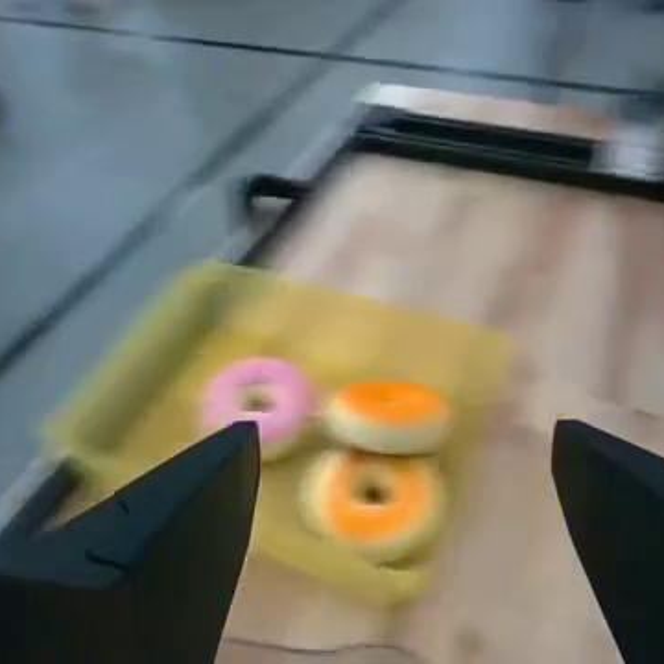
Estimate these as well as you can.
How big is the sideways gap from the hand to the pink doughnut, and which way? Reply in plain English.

The side offset from the fingertips to the pink doughnut works out to 8.1 cm to the left.

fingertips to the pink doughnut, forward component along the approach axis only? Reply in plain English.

Along the gripper's pointing direction, the pink doughnut lies ahead of the fingertips by 29.8 cm.

